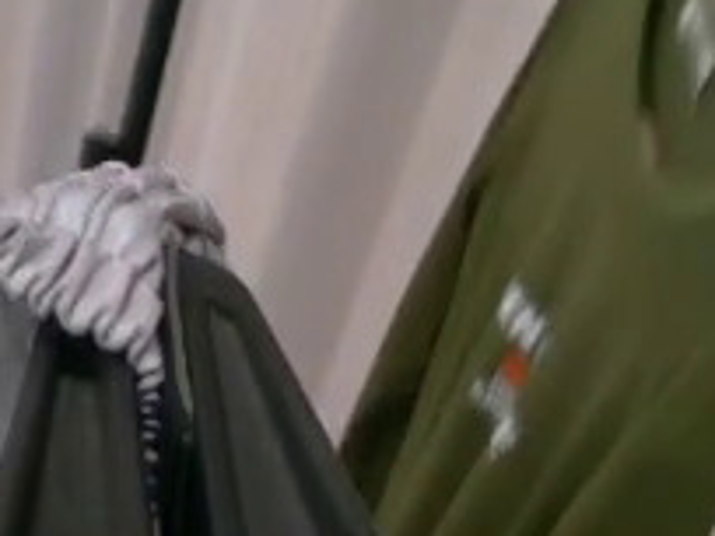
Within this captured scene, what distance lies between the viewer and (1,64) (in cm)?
178.0

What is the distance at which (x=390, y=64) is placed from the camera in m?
1.38

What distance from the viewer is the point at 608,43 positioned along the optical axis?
557mm

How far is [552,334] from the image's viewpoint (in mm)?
553

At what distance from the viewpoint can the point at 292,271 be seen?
4.981 ft

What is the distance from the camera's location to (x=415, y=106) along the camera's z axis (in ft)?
4.50

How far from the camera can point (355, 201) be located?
144.3 centimetres
